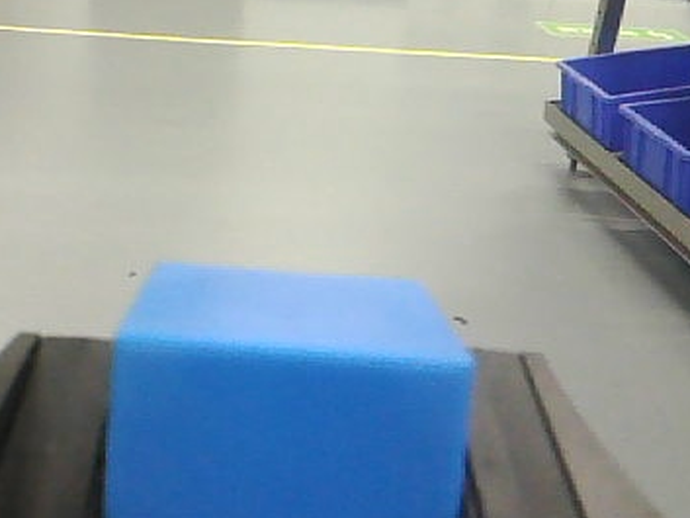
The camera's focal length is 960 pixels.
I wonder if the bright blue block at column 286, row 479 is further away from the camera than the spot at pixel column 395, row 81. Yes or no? No
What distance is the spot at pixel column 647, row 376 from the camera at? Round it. About 2.0 metres
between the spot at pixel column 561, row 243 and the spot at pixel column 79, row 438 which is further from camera The spot at pixel column 561, row 243
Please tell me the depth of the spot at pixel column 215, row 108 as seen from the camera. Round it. About 3.1 metres
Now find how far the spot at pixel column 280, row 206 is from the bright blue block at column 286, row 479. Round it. About 2.4 metres
